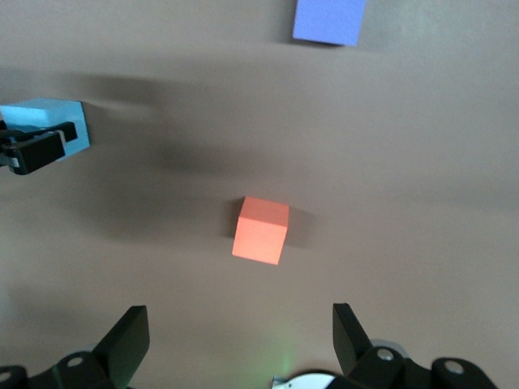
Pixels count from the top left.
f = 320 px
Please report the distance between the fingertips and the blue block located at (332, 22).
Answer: The gap is 25.9 cm.
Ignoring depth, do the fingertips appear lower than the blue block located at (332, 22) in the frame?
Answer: Yes.
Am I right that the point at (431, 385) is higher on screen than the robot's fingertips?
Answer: No.
